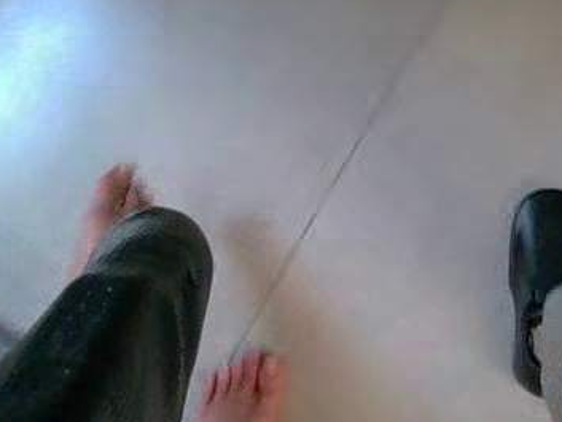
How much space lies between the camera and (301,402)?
658 mm

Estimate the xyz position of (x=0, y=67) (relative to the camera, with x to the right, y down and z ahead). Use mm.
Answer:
(-303, -157, 754)

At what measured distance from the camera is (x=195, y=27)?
65.9cm

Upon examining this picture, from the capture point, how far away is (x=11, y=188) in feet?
2.426

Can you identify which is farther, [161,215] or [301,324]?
[301,324]

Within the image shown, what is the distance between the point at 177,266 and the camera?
89 millimetres

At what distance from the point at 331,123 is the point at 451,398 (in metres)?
0.296

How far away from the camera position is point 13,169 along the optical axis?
2.424ft

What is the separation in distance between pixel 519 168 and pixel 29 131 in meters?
0.515

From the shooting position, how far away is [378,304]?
2.088 ft

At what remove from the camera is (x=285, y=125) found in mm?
642

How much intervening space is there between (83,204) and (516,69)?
1.512 feet

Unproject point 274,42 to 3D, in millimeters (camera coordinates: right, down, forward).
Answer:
(-5, -165, 636)

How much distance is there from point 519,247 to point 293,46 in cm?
28.9

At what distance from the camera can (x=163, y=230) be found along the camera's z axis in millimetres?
95

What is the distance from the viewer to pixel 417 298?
0.627 m

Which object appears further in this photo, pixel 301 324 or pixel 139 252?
pixel 301 324

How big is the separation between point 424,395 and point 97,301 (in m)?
0.603

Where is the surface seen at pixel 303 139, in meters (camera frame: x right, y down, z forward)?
(0.023, -0.071, 0.639)

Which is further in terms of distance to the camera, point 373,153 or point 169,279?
point 373,153

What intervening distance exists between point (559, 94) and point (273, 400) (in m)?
0.403
